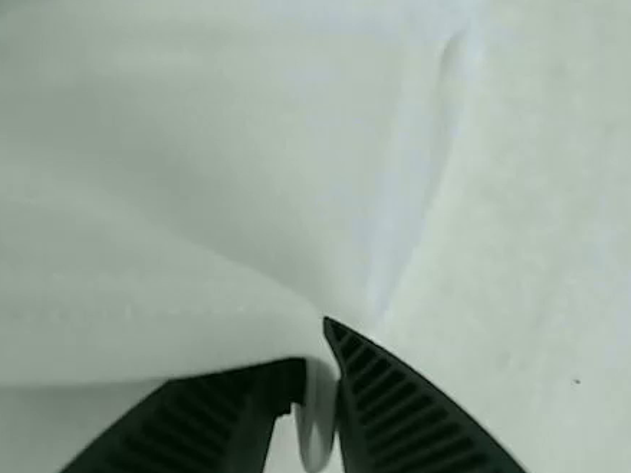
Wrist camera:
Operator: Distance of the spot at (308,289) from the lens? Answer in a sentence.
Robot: The spot at (308,289) is at a depth of 13.9 centimeters.
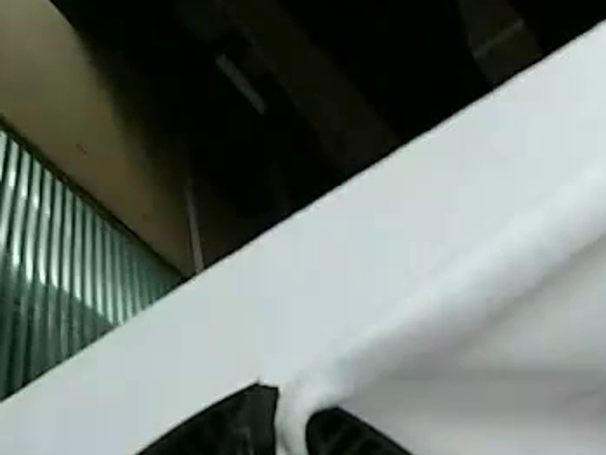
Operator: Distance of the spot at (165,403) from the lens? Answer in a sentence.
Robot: The spot at (165,403) is at a depth of 53.5 centimeters.
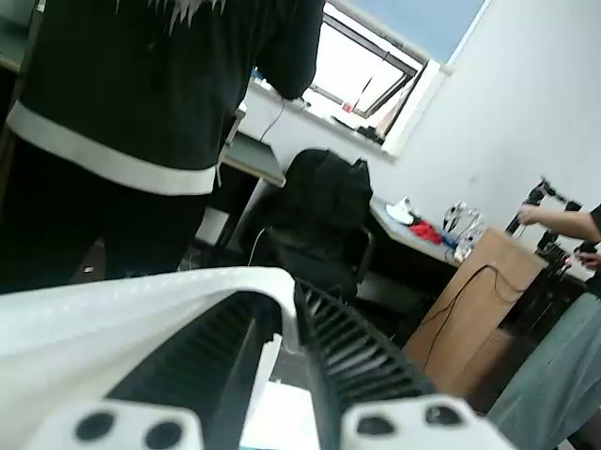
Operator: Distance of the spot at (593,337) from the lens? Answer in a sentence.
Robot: The spot at (593,337) is at a depth of 119.1 centimeters.
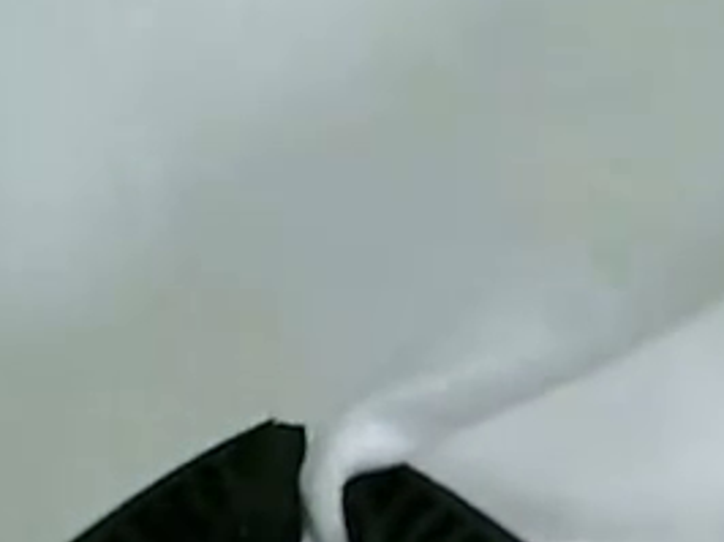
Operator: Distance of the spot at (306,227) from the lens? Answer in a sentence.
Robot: The spot at (306,227) is at a depth of 19.9 centimeters.
